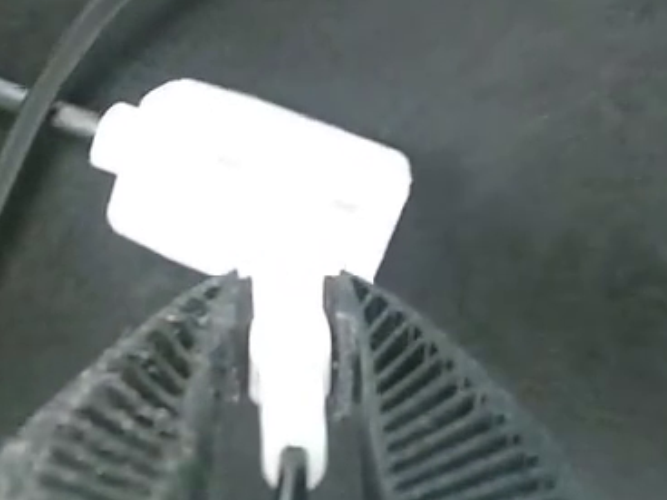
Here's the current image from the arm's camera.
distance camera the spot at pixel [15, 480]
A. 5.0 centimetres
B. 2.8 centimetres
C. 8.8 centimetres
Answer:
C. 8.8 centimetres
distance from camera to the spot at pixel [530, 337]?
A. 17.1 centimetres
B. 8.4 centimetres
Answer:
A. 17.1 centimetres
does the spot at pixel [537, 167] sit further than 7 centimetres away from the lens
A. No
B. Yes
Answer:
B. Yes
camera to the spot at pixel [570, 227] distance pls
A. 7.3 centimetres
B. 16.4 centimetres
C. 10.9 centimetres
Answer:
B. 16.4 centimetres
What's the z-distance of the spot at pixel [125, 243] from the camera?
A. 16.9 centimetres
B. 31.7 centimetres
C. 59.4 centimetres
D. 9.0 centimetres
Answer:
A. 16.9 centimetres
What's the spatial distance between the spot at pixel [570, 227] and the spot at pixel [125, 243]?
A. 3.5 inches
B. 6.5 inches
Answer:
A. 3.5 inches
